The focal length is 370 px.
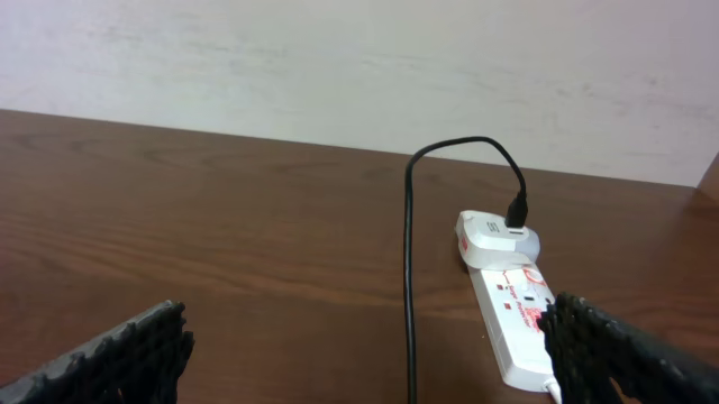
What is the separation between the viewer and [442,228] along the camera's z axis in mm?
439

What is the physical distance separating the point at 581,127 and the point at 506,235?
0.373 metres

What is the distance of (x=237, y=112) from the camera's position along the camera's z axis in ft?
2.002

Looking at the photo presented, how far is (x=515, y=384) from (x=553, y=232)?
242mm

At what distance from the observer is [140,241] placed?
37.4 centimetres

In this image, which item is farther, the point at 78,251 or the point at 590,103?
the point at 590,103

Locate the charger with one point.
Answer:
(409, 279)

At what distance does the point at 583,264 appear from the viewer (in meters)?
0.402

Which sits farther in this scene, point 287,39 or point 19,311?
point 287,39

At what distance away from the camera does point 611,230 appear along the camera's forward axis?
1.527ft

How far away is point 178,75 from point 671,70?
2.492 feet

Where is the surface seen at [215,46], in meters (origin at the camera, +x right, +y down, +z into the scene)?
(-0.218, -0.238, 0.560)

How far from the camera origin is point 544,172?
0.605 m

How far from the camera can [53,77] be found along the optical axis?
1.961ft

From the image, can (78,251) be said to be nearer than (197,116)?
Yes

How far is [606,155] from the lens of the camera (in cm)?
61.1

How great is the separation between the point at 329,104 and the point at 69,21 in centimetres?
41.6

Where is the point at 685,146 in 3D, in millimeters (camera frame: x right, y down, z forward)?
(544, -89, 595)
